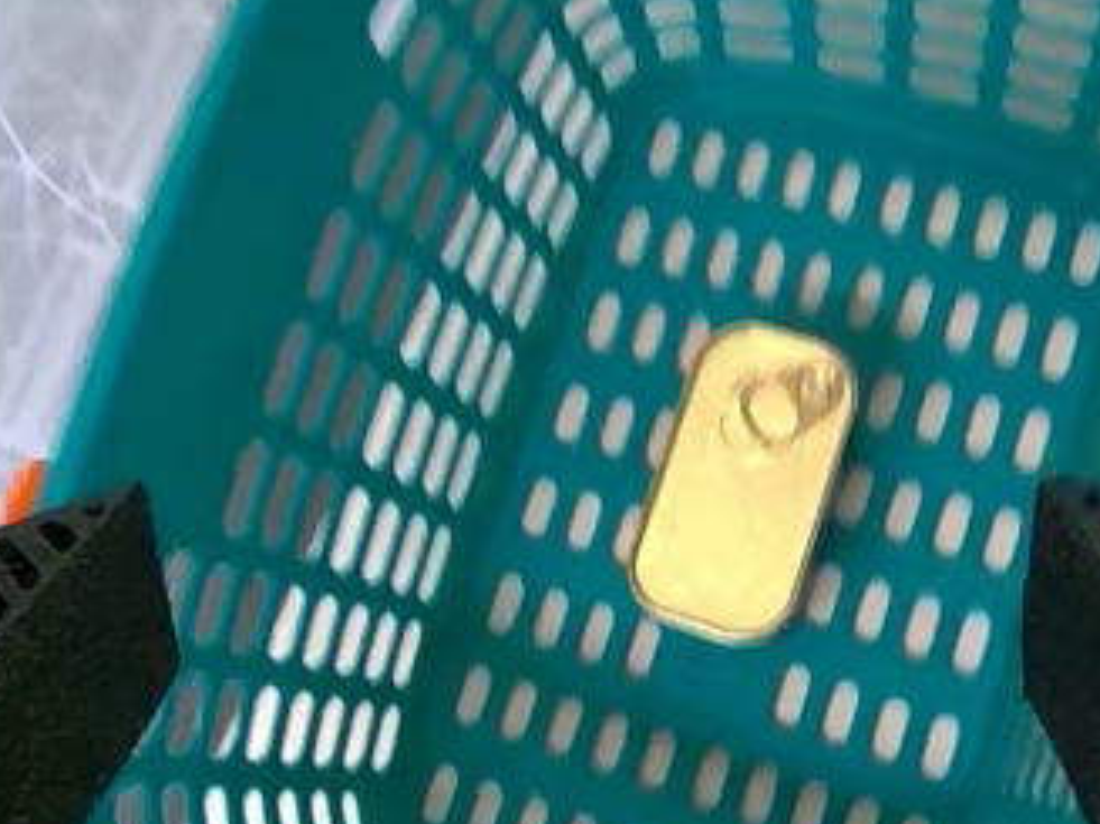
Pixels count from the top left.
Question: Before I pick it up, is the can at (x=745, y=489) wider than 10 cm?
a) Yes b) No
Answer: b) No

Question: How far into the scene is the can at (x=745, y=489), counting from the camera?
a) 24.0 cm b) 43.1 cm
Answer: b) 43.1 cm

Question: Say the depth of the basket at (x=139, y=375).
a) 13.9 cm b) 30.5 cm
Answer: b) 30.5 cm

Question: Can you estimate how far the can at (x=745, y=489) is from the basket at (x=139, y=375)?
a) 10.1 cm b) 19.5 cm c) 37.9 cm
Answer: b) 19.5 cm

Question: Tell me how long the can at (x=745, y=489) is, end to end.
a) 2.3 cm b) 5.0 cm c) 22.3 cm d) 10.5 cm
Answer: d) 10.5 cm

